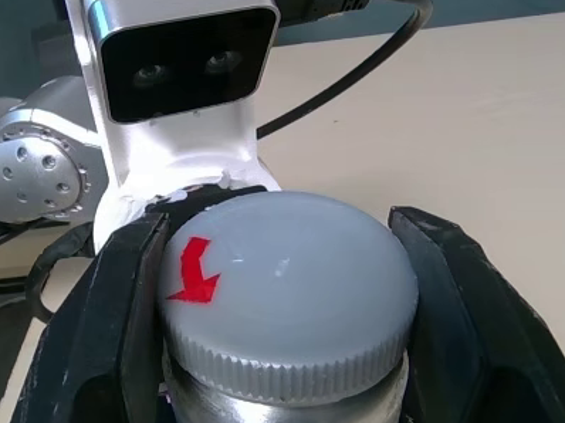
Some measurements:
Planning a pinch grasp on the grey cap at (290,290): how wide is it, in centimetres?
approximately 5.0 centimetres
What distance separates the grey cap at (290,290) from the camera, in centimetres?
approximately 10.7 centimetres
